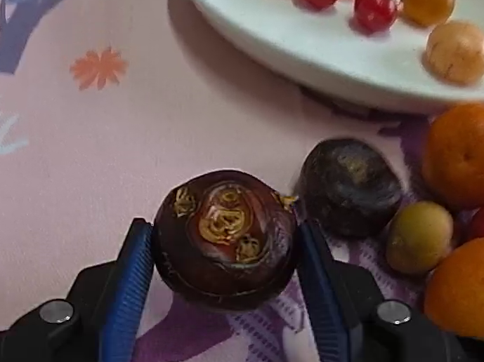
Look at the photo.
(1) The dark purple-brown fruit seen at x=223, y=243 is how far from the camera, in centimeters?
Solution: 10.4cm
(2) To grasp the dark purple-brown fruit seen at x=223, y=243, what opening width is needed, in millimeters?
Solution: 37mm
